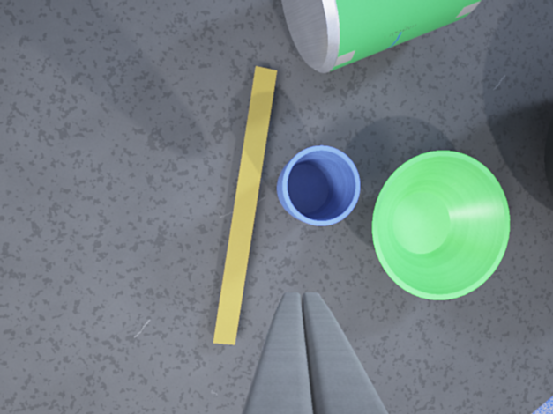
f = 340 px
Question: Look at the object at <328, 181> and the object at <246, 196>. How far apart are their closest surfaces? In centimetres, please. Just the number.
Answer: 1.2

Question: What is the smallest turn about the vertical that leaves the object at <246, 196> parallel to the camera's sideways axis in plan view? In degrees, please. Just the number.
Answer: 81

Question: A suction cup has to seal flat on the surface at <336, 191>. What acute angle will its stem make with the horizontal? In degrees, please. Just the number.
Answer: 6

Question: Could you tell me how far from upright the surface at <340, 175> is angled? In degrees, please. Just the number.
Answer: 3

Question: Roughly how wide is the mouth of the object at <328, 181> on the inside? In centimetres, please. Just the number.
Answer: 4.1

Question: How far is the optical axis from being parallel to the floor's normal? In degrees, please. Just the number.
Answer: 8

